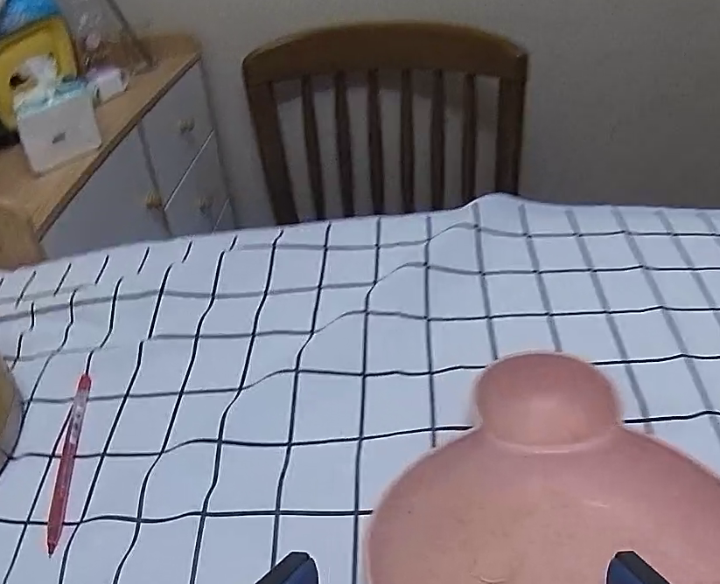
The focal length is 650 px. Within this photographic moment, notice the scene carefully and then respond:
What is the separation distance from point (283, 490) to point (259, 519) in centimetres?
2.0

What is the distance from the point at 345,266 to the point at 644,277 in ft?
0.688

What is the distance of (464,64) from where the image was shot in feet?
3.096

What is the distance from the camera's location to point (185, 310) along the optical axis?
17.54 inches

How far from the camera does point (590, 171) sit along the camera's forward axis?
3.734 ft

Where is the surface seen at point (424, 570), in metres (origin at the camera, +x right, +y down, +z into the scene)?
(0.025, 0.113, 0.249)

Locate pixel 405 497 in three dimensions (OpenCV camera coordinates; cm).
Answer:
(1.8, 8.7, 26.9)

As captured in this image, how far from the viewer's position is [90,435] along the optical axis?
0.363 m

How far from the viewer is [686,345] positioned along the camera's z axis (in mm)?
364

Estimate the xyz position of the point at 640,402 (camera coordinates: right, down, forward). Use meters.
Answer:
(0.153, 0.058, 0.332)

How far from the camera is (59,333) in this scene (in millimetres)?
451

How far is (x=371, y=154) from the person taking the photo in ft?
3.637

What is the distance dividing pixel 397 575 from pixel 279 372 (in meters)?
0.165

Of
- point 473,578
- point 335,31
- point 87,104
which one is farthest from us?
point 335,31

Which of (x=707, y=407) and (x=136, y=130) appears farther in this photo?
(x=136, y=130)

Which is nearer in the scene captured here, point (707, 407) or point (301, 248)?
point (707, 407)

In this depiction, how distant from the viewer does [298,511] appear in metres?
0.302

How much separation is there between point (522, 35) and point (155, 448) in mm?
910

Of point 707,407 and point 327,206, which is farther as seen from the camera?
point 327,206

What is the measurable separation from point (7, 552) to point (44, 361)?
0.155 m

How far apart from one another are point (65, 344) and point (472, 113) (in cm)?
74.3

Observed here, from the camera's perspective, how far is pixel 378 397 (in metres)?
0.359

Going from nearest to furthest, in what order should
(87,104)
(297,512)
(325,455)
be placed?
(297,512) → (325,455) → (87,104)
